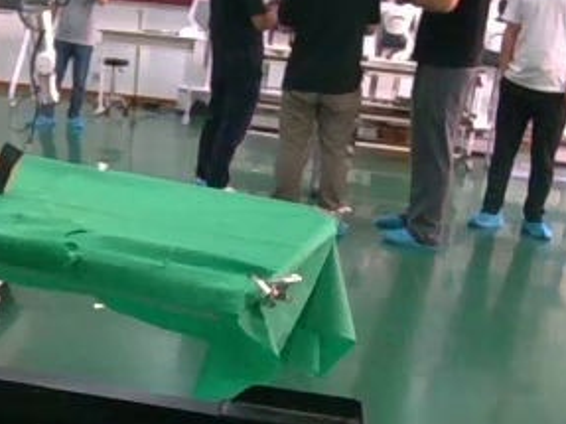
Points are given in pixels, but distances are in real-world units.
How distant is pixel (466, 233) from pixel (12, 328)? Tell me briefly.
Close to 9.4 ft.
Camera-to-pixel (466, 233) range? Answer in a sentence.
Its depth is about 15.0 ft.
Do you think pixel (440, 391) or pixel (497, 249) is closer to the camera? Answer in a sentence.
Pixel (440, 391) is closer to the camera.
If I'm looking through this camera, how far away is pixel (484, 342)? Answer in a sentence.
Pixel (484, 342) sits about 9.9 ft away.
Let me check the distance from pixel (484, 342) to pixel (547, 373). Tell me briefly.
Around 0.9 ft.
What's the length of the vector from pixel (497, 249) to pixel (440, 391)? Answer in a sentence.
The distance is about 6.2 ft.
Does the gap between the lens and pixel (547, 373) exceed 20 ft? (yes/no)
no
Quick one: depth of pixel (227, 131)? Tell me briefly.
Around 13.8 ft.
